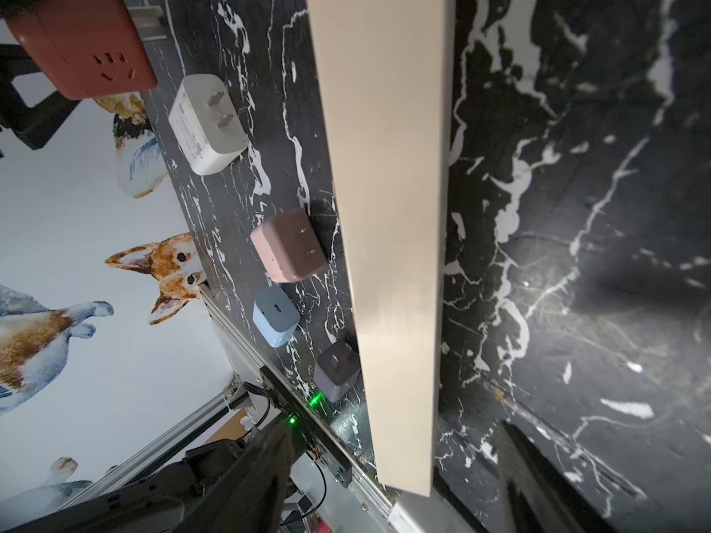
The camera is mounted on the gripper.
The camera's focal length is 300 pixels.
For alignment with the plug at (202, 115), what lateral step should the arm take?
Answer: left: 12.6 cm
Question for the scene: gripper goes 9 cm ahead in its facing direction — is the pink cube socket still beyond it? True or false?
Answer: true
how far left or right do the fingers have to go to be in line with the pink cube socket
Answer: left: 7.0 cm
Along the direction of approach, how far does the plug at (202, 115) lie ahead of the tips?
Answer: 15.0 cm
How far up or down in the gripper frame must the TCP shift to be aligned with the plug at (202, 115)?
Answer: up: 8.5 cm
